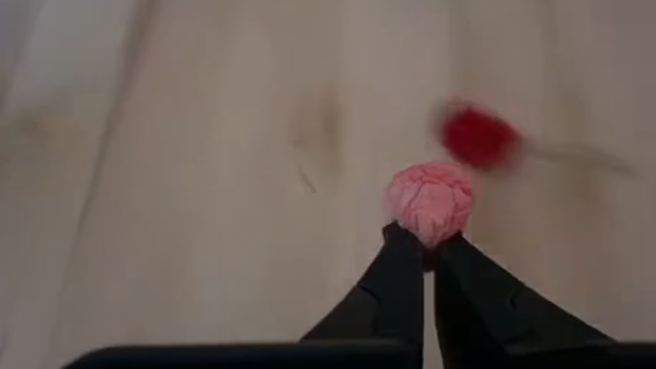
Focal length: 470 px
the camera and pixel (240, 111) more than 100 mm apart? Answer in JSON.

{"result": true}

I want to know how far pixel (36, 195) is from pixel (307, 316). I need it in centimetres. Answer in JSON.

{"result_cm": 11.2}

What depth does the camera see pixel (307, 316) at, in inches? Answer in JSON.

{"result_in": 5.9}

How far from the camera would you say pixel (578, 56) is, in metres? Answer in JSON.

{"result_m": 0.177}

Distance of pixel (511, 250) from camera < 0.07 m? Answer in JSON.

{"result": false}

